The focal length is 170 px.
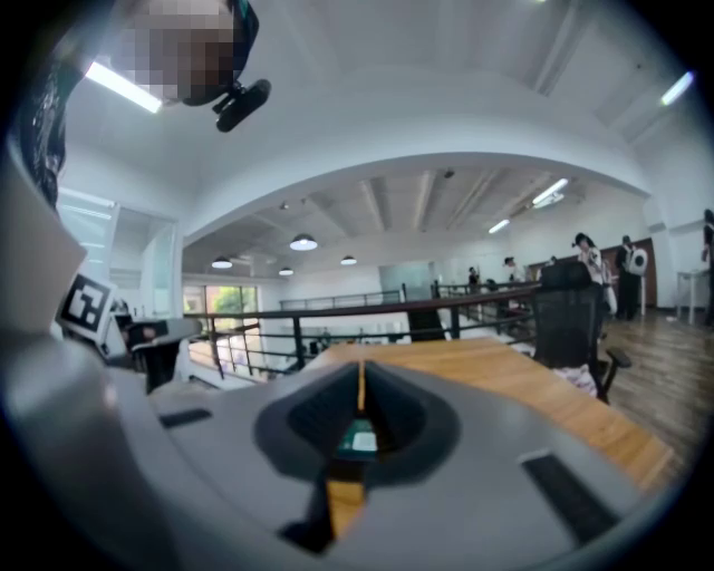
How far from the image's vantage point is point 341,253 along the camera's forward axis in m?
6.62

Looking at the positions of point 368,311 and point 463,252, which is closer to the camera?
point 368,311

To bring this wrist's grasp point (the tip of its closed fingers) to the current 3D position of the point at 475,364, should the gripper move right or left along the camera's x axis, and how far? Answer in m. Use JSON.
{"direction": "right", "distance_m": 0.479}

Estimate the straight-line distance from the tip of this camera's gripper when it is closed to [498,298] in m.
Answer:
1.35

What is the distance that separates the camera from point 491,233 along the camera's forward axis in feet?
17.21

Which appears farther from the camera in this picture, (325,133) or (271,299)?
(271,299)

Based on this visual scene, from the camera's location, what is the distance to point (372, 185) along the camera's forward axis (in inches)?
154.41

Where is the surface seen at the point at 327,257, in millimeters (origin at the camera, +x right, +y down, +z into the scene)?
(-1427, -980, 6715)

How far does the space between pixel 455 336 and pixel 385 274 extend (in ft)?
18.26

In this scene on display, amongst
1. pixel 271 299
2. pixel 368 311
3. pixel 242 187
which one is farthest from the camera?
pixel 271 299

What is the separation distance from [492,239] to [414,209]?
126.47 inches

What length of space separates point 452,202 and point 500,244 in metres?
2.66

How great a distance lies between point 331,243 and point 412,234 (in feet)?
10.55

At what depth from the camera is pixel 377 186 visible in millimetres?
4005

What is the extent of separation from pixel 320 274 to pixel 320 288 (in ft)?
1.80

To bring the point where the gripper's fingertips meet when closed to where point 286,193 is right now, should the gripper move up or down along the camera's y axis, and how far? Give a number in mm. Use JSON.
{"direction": "up", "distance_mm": 935}

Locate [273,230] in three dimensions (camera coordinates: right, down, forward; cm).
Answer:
(-313.1, -179.7, 540.2)

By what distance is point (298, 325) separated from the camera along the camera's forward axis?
135.7cm

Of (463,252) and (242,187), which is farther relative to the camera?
(463,252)

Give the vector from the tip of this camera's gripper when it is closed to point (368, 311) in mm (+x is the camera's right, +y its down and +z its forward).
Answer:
(54, 178, 1137)

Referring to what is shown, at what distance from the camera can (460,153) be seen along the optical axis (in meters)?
1.07

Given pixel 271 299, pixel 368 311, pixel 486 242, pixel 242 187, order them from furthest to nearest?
pixel 271 299 > pixel 486 242 > pixel 242 187 > pixel 368 311

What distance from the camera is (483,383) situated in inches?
17.42

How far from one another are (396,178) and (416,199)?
1.19 meters

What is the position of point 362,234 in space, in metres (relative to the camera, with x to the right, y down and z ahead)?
(-0.015, -1.833, 6.488)

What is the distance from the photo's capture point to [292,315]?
1372 mm

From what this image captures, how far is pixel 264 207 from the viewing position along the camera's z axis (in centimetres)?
166.1
